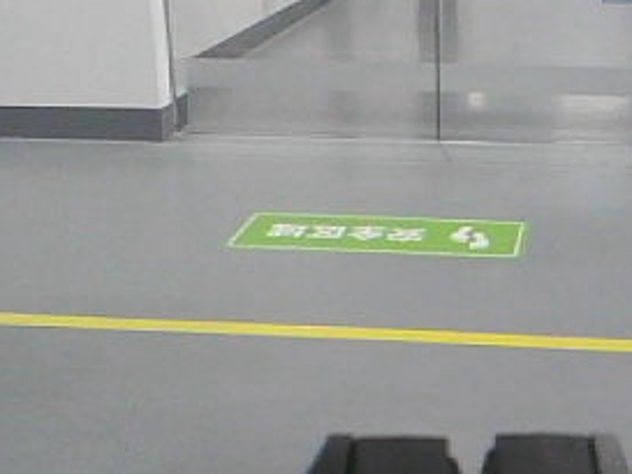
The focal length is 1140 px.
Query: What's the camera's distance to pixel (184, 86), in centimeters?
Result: Close to 380.9 centimeters.
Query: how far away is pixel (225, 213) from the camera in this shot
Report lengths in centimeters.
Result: Approximately 311.6 centimeters.
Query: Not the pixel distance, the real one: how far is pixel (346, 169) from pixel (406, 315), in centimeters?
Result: Approximately 108.9 centimeters.
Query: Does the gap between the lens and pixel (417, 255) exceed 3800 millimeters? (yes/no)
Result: No
